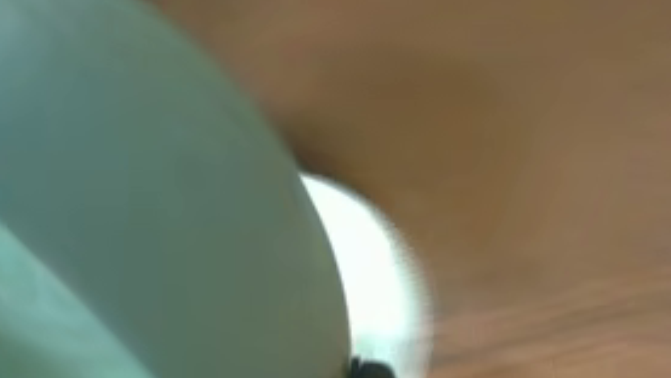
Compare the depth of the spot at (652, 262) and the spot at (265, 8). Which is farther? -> spot at (265, 8)
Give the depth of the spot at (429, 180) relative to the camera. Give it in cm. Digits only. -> 33.4
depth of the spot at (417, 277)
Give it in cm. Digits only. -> 34.1
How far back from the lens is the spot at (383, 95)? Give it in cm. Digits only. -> 33.9
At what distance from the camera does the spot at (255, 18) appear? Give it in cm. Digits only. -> 36.3
